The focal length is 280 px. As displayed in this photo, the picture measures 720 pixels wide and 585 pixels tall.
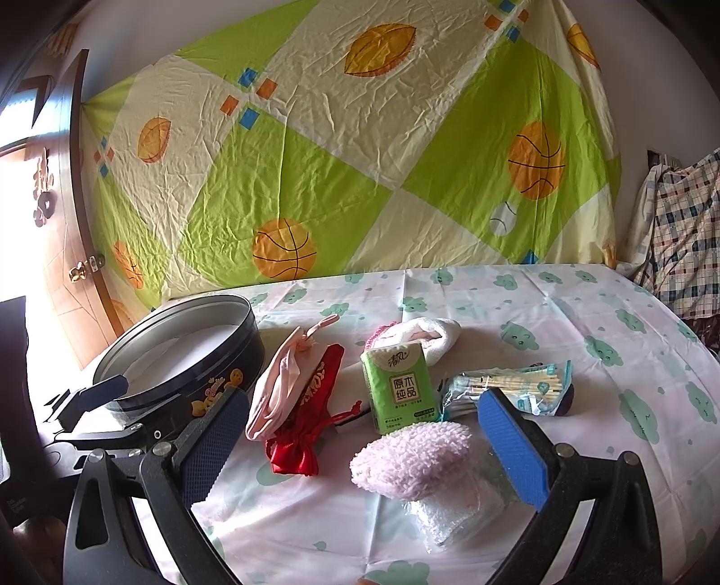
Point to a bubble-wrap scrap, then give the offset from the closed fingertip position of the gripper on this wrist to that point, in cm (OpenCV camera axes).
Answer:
[443,513], offset (4.7, 8.6, -0.1)

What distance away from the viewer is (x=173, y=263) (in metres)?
0.595

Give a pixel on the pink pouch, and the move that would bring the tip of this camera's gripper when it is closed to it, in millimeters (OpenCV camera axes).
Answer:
(281, 387), offset (-62, 22, 66)

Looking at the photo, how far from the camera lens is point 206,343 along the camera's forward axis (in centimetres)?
39.6

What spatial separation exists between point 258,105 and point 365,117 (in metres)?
0.214

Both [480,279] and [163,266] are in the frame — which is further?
[163,266]

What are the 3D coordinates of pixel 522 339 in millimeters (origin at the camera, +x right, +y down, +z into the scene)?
(192, 35, 293)

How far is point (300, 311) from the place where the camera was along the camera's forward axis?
46.6 cm

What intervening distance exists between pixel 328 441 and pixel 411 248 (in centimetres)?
42.4

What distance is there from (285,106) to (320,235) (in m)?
0.276

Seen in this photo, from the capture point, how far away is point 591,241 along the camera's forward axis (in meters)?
0.424

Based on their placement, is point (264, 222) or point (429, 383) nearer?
point (429, 383)

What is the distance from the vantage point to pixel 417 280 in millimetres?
504

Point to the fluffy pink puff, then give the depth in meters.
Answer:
(412, 459), 0.132 meters

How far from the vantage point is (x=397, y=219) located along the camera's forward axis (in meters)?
0.512

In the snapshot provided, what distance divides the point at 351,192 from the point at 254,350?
33.1cm

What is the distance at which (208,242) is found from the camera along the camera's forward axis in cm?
55.8

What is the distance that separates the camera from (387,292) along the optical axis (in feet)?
1.566

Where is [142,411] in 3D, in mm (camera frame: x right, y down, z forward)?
(-218, 101, 194)

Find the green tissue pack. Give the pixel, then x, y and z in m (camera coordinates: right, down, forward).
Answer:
[401,387], at (0.029, 0.059, 0.204)

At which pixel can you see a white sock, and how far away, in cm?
(430, 335), 24.4 cm

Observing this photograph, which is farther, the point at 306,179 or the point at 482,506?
the point at 306,179
